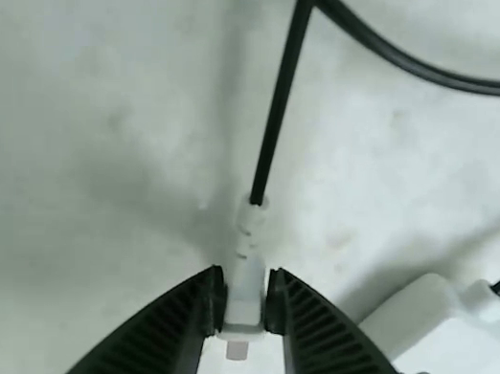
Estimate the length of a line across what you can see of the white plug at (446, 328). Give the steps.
Physical size ≈ 3.1 cm
Edges: (409, 284), (479, 368)
Apparent size = √((479 - 409)² + (368 - 284)²) = 109 px
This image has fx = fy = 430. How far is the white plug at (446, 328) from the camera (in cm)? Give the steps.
Distance from the camera = focal length × physical size / apparent size = 430 × 3.1 / 109 = 12.2 cm
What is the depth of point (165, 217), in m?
0.121
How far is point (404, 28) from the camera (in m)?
0.092
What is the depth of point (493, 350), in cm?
12.3
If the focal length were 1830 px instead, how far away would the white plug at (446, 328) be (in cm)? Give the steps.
Distance from the camera = focal length × physical size / apparent size = 1830 × 3.1 / 109 = 52.0 cm
